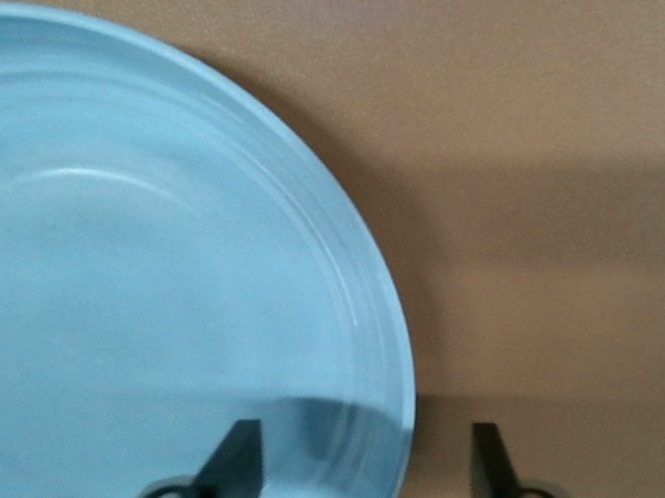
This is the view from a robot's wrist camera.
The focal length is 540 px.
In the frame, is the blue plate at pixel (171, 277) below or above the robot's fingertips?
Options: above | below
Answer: above
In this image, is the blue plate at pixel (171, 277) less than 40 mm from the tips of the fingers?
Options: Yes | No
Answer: No
